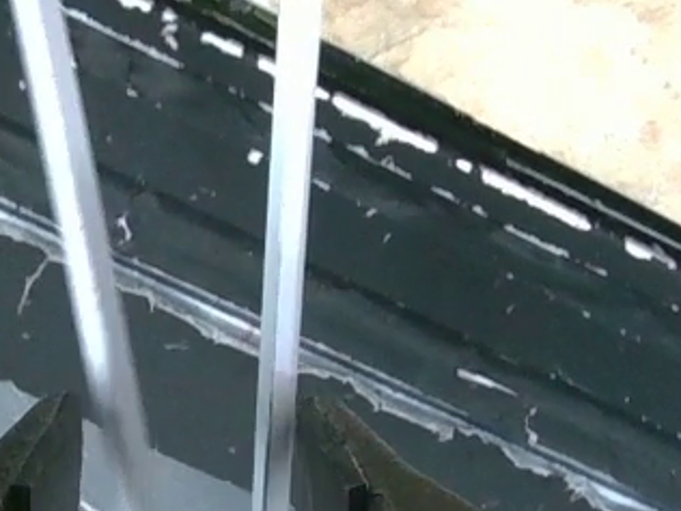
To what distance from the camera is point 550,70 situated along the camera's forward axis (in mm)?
209

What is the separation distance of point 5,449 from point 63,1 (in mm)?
118

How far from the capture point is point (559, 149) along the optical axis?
21.7 cm

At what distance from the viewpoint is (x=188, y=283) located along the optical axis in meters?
0.227

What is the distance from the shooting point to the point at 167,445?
248mm

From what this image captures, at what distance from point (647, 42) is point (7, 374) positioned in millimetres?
172

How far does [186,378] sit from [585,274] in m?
0.100

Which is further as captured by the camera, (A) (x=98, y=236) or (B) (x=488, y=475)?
(B) (x=488, y=475)

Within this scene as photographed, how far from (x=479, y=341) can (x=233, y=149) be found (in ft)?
0.254

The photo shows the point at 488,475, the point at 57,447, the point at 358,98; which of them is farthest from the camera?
the point at 488,475

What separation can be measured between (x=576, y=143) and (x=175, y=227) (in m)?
0.092

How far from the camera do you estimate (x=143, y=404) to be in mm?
241

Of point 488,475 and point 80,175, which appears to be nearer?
point 80,175

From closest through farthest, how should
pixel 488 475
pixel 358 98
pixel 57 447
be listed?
pixel 57 447, pixel 358 98, pixel 488 475

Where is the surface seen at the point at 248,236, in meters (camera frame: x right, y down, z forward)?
(-0.023, -0.004, 0.223)

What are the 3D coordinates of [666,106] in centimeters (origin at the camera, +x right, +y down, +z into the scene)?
(6.8, -3.1, 21.2)

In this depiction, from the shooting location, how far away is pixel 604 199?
223 millimetres

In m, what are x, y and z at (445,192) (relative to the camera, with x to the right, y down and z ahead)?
(0.023, -0.014, 0.219)

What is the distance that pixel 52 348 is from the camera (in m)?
0.233

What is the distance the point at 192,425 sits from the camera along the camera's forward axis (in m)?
0.245

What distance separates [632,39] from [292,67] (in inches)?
2.76

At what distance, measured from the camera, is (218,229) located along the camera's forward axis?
22.2cm

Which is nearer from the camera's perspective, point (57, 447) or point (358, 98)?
point (57, 447)
